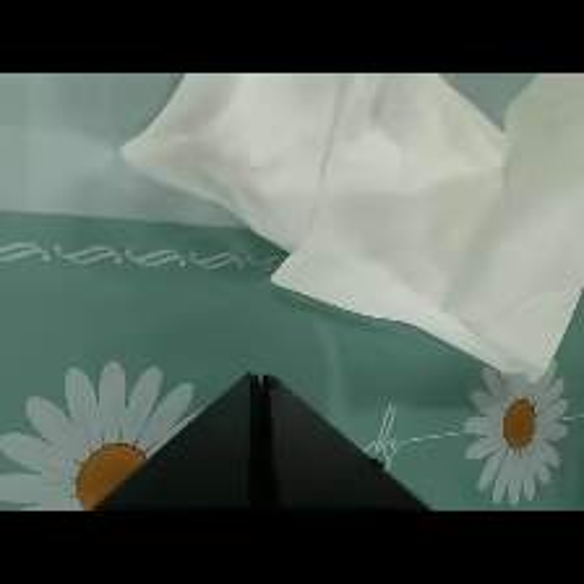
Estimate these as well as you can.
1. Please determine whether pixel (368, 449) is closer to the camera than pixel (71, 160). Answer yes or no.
No
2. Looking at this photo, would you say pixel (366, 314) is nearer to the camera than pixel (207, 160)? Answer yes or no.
No
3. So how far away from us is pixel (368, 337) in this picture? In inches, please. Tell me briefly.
Roughly 15.6 inches.
